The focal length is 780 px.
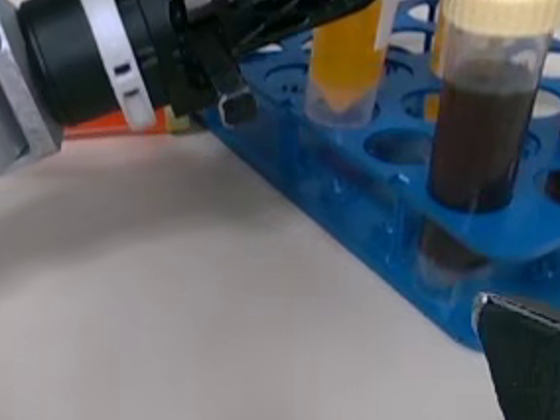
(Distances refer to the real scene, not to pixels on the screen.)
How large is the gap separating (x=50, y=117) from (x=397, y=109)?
138 mm

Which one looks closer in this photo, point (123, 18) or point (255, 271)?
point (123, 18)

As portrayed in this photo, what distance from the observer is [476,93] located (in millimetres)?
248

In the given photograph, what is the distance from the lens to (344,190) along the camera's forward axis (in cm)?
33.6

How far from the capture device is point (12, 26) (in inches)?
9.92

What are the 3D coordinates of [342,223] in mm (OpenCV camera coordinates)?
(24, 6, 323)

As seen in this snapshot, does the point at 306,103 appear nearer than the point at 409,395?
No

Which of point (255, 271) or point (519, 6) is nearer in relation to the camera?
point (519, 6)

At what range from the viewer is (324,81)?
31.0 cm

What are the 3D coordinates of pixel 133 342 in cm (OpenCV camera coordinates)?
(-5.2, 4.7, 27.2)

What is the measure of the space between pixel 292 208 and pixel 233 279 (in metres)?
0.054

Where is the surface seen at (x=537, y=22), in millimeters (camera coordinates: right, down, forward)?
(68, -50, 233)

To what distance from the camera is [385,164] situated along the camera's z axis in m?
0.292

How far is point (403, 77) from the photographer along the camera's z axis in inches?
13.76

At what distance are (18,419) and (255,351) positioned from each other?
0.084 m

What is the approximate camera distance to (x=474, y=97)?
0.249 metres

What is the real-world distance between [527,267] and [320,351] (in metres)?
0.079

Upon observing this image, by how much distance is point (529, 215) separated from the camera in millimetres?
270

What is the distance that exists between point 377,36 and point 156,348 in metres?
0.137

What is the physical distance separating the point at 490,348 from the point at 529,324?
0.010 m

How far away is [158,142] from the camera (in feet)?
1.280
